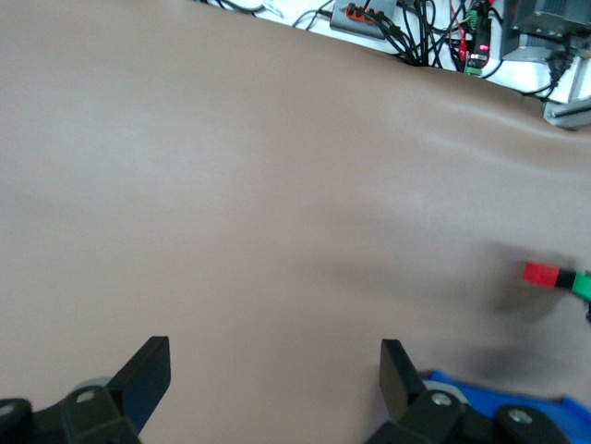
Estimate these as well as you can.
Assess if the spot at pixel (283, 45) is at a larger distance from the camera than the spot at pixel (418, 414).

Yes

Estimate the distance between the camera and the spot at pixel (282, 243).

Its depth is about 60.3 cm.

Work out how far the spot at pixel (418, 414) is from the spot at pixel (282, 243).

My estimate is 51.0 cm.

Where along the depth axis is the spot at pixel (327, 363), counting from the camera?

Somewhere near 63.3 cm.

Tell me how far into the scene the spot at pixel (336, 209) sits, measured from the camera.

60.0 cm or so.

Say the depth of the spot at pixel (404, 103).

58.7 cm, roughly.

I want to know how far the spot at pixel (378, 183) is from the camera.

Somewhere near 60.0 cm.

